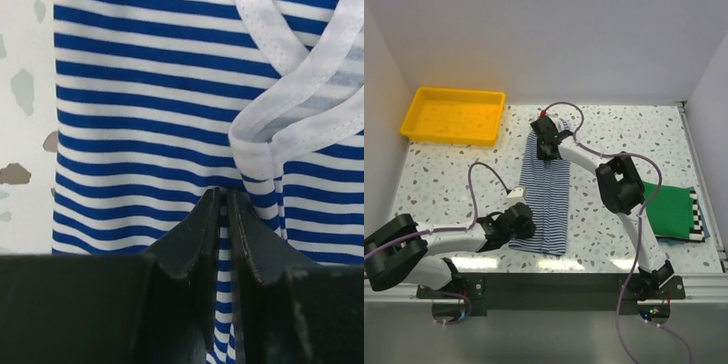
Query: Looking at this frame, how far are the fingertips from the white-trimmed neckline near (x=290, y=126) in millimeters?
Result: Measured at the fingertips, my distance to the white-trimmed neckline near (x=290, y=126) is 42 mm.
